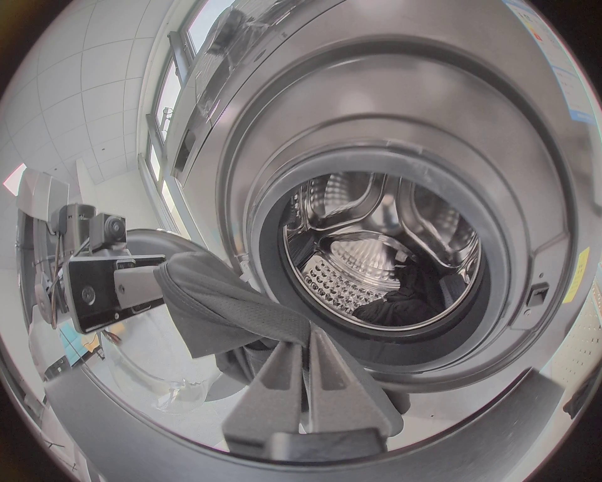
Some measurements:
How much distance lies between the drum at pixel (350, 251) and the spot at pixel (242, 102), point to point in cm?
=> ~48.0 cm
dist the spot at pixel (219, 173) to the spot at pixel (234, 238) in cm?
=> Straight line: 10.9 cm.
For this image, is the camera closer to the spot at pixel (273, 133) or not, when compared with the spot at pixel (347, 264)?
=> yes
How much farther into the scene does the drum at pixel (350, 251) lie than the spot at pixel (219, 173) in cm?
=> 32.1 cm, approximately.
